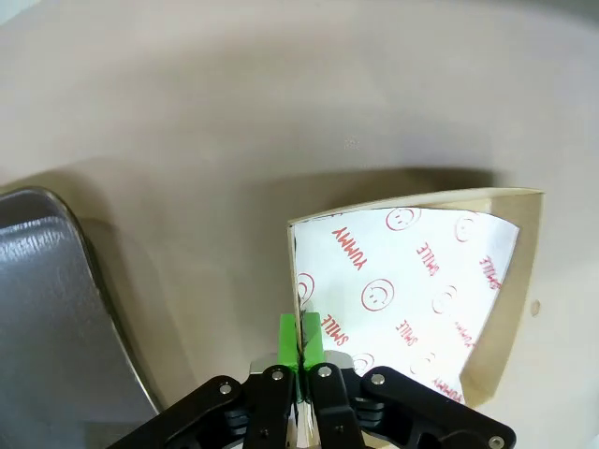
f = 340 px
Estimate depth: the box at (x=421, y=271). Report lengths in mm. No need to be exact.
Approximately 157 mm
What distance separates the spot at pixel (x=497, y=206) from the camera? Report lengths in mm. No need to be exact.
Approximately 153 mm
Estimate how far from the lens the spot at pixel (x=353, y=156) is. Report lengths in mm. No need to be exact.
Approximately 151 mm
